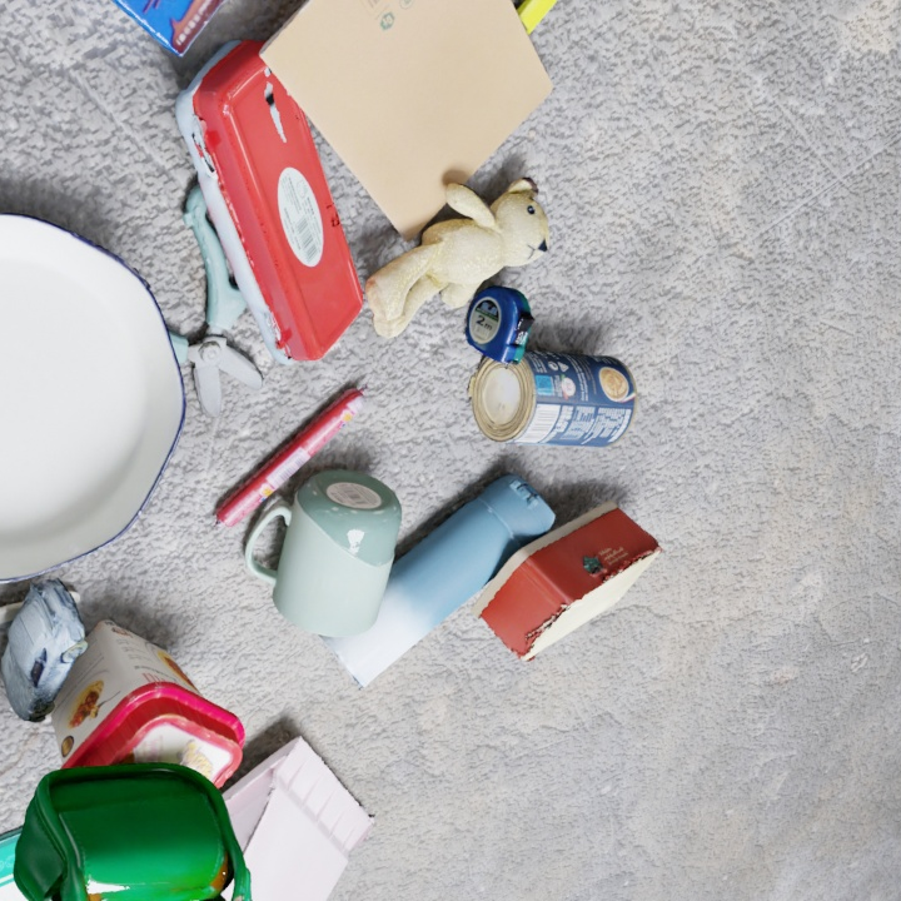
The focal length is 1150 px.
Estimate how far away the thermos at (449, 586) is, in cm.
95.5
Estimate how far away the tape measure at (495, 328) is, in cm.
85.4
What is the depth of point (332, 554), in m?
0.832
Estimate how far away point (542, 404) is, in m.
0.867
